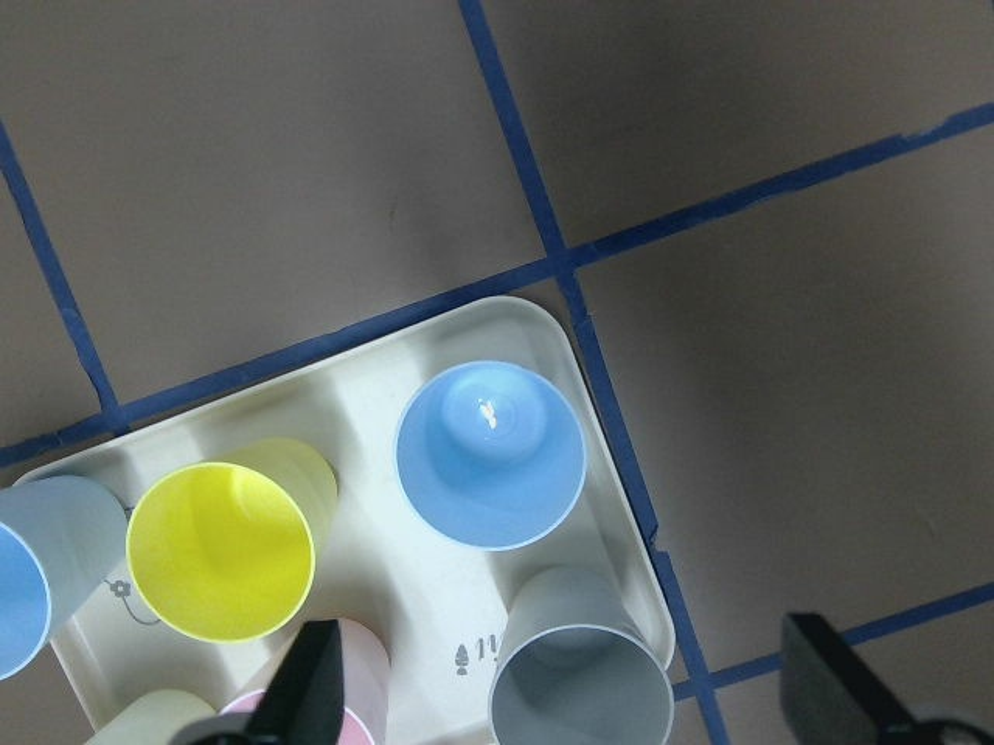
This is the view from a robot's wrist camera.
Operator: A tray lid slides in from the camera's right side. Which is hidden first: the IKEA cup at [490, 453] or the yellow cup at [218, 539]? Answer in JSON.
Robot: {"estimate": "the IKEA cup"}
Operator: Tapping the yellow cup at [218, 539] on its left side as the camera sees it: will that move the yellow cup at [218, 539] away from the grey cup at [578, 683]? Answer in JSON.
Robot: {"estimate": "no"}
